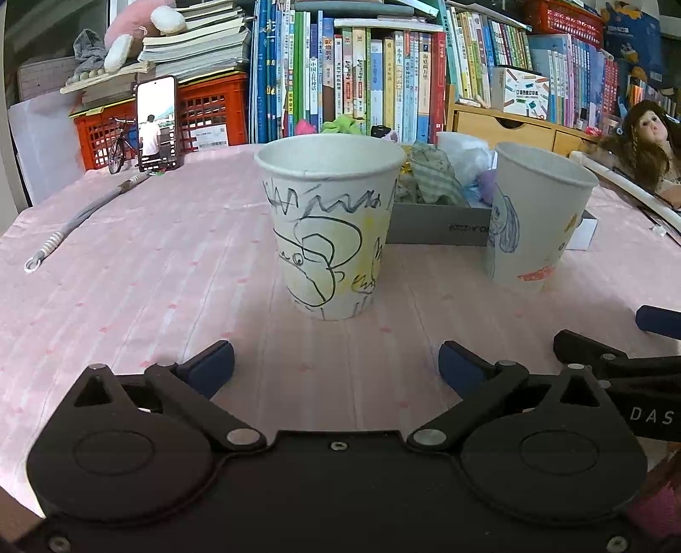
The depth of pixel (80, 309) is 6.8 in.
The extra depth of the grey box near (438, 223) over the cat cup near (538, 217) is 2.7 in.
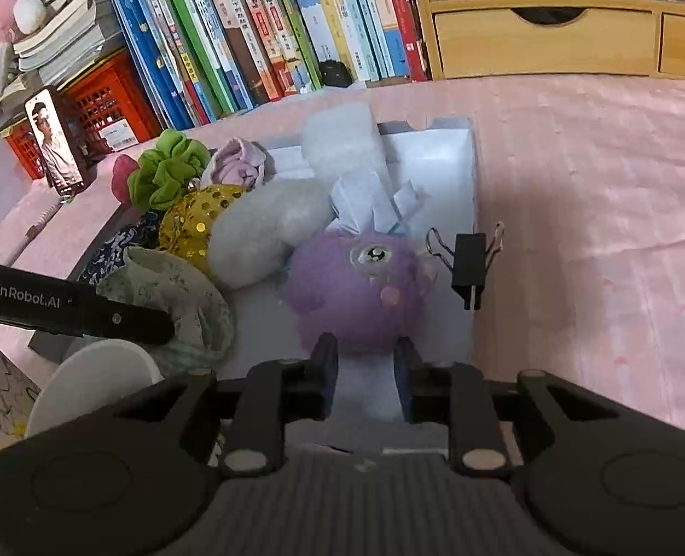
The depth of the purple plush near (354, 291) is 7.2 in.
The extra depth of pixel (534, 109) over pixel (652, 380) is 6.1 in.
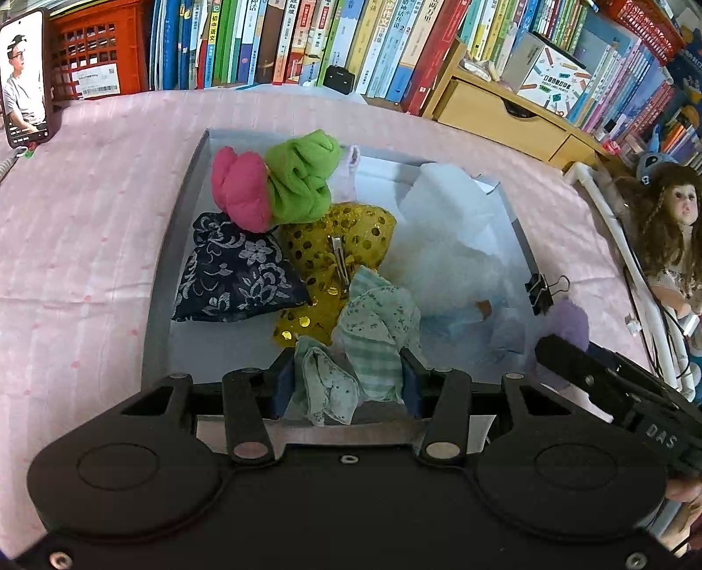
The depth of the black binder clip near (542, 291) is 9.9 in.
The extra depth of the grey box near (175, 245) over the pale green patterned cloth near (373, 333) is 2.2 in.
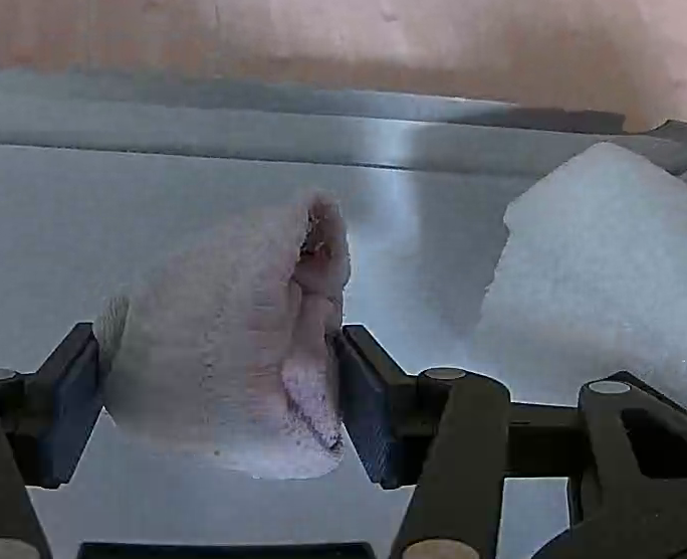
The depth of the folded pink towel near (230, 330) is 4.9 in.
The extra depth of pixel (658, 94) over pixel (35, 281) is 4.1 in.
